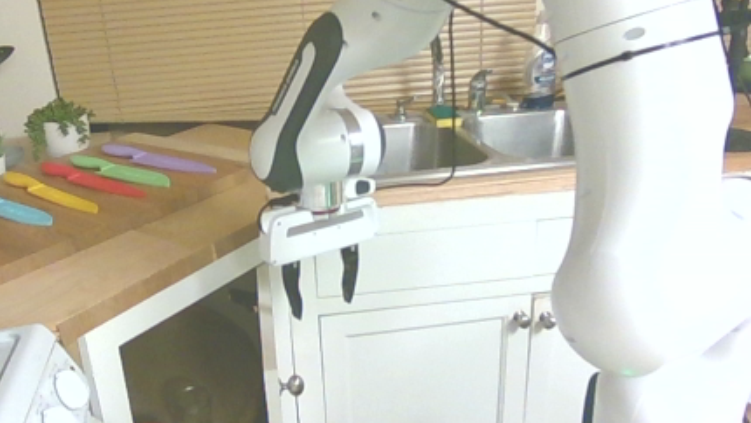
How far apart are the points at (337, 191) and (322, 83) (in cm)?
25.7
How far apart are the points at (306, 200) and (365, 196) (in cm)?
10.6
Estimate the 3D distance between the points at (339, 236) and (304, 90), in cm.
32.6
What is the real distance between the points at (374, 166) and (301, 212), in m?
0.144
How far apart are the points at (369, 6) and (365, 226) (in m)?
0.431
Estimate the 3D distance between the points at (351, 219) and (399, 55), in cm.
35.8
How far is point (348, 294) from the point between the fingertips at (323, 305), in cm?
4.3
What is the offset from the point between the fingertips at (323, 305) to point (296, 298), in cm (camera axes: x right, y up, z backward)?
-4.4, 1.6, 3.9
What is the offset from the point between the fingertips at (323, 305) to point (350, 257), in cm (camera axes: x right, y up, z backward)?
4.0, 7.4, 0.7
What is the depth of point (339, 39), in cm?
73.3
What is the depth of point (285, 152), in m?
0.838
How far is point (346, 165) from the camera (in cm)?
88.6
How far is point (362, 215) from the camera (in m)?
1.065
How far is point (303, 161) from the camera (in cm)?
85.6
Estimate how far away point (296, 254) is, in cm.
101.1
